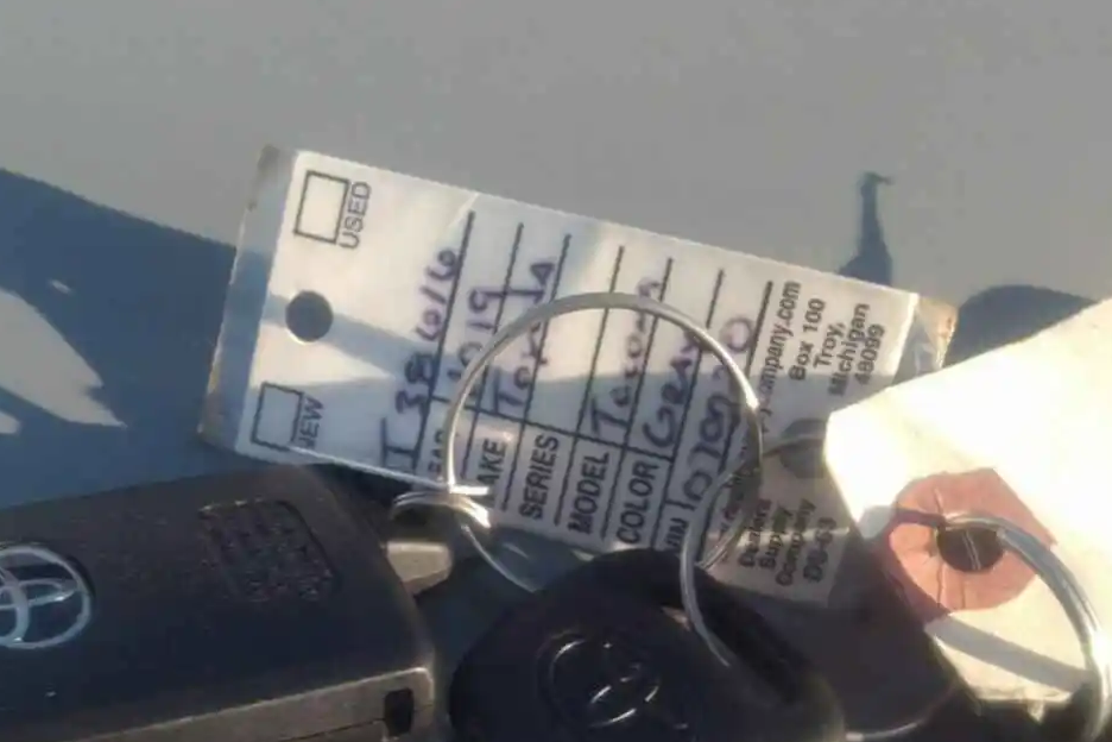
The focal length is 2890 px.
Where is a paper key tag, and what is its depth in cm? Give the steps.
Pixel: (572, 383)
Edge pixels: (229, 294), (927, 370)
Span in pixels = √((927 − 229)² + (370 − 294)²) = 702 px
Real span ≈ 7.1 cm
Distance = focal length × real span ÷ span in pixels = 2890 × 7.1 ÷ 702 = 29.2 cm
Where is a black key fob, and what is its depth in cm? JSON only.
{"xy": [67, 665], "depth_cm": 26.2}
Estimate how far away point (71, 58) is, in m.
0.335
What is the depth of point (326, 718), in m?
0.266
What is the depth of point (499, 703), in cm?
27.7
